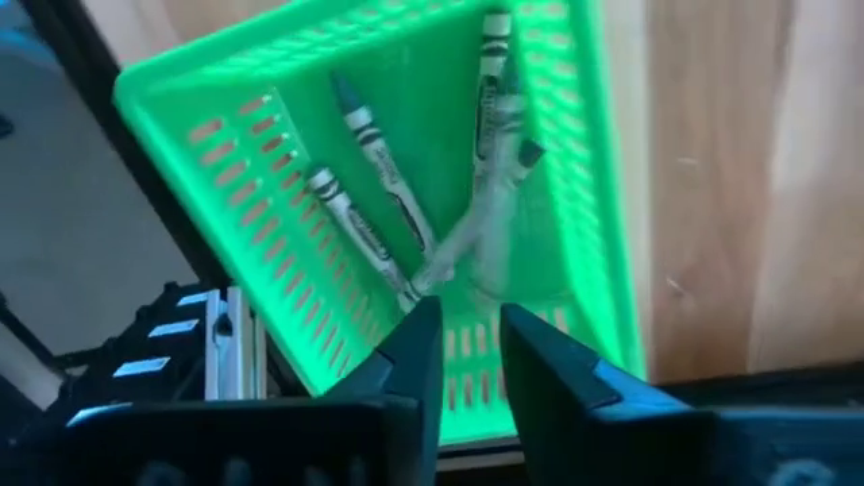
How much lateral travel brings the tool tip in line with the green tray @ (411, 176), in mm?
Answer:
22 mm to the left
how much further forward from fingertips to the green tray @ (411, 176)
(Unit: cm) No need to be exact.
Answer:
about 8 cm
